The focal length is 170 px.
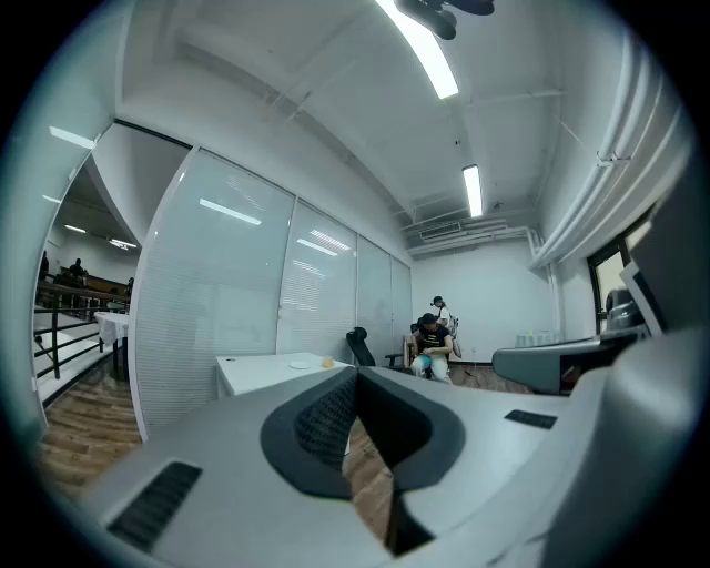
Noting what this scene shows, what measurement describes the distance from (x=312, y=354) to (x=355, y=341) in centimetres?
57.5

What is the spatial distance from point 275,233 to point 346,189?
1.505 m

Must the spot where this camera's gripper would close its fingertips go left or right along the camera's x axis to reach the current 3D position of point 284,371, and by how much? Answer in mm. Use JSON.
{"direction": "left", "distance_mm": 417}

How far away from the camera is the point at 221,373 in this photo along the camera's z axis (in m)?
0.729

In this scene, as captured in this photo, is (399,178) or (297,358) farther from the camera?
(399,178)

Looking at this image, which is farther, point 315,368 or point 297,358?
point 297,358

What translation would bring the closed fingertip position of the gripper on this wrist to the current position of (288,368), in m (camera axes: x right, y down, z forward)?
(-0.410, 0.489, 0.811)

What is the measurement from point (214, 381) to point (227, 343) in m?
0.299

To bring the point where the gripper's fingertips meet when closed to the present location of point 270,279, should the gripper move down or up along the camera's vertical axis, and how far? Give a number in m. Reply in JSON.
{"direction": "up", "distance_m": 0.072}

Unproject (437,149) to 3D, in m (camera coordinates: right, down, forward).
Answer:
(1.246, -1.979, 1.954)

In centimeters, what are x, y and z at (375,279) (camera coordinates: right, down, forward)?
(34.8, -3.6, 270.8)

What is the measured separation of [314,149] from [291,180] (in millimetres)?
796

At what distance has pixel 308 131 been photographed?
1.855 m

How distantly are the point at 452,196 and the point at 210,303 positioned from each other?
397.9 cm

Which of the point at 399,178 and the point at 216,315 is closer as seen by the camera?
the point at 216,315

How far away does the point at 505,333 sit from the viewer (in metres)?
2.638

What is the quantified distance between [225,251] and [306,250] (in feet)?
2.586

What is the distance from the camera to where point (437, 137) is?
69.15 inches

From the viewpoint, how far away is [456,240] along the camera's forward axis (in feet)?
10.555

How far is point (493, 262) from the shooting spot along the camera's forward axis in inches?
122.78

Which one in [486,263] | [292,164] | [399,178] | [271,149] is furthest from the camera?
[486,263]

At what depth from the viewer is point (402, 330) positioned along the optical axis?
3.304 metres

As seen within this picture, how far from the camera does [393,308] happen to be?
3.086m

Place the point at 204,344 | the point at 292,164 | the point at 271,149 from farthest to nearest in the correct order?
1. the point at 292,164
2. the point at 271,149
3. the point at 204,344

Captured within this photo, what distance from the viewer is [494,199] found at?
2.562m

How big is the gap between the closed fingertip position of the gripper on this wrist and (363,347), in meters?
1.971

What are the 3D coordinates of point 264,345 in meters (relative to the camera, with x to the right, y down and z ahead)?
(-0.740, 0.533, 1.232)
